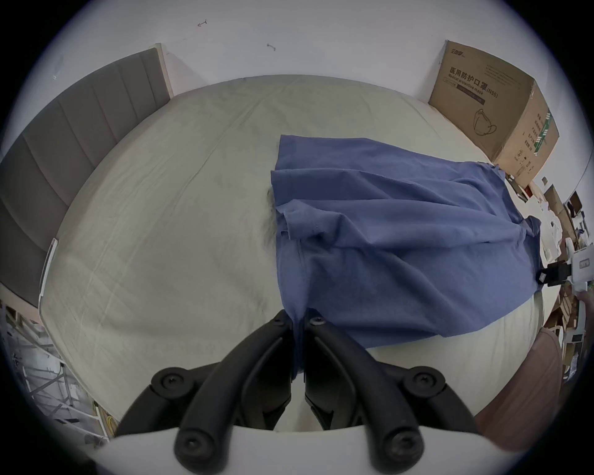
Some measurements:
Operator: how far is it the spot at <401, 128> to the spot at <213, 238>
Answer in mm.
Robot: 445 millimeters
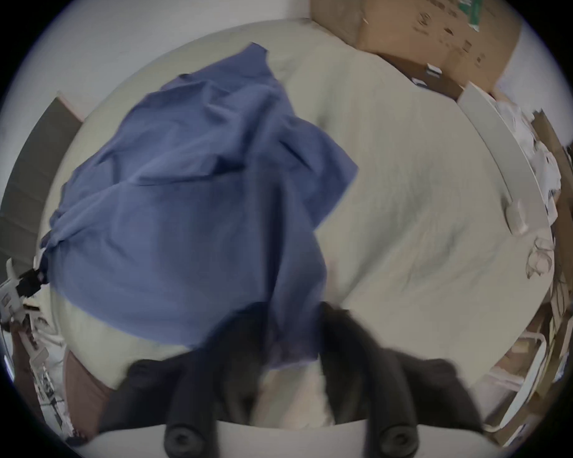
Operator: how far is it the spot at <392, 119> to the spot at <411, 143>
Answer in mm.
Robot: 39 millimeters
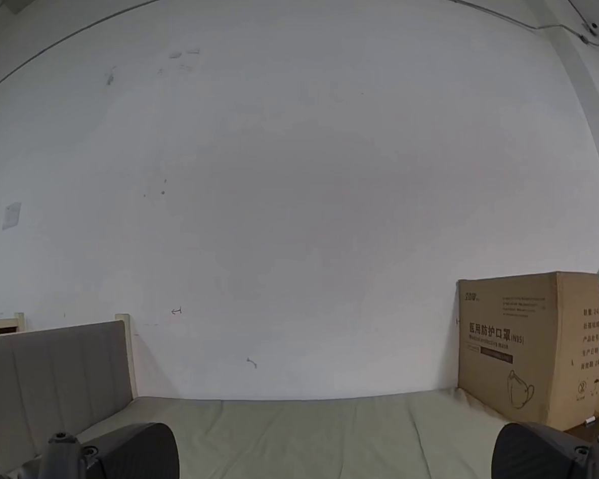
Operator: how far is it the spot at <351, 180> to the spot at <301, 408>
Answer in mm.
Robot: 986 millimeters
